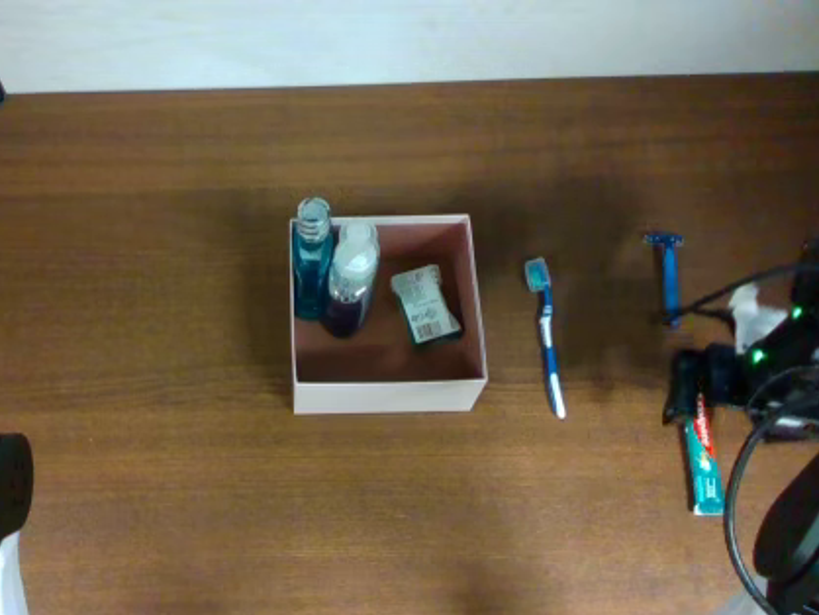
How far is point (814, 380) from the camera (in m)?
0.742
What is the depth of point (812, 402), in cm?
79.4
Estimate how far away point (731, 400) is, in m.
0.788
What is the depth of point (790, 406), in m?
0.790
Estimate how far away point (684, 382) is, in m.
0.816
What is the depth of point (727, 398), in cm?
78.8
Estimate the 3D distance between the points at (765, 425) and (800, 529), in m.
0.331
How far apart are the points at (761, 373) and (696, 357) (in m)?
0.071
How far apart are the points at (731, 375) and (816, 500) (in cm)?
32.3
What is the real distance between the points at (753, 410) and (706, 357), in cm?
6.2
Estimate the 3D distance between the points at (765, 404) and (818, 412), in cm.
5.2
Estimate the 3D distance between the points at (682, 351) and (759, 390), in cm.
7.8
